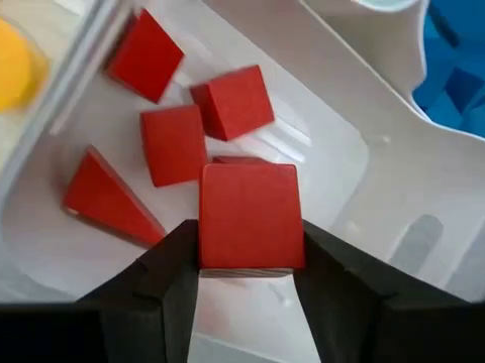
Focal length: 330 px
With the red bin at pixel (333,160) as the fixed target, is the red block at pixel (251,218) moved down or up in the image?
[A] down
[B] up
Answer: B
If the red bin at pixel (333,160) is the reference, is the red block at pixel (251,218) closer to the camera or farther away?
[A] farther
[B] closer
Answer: B
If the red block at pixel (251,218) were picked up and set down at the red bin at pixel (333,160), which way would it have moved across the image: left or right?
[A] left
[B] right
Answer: B
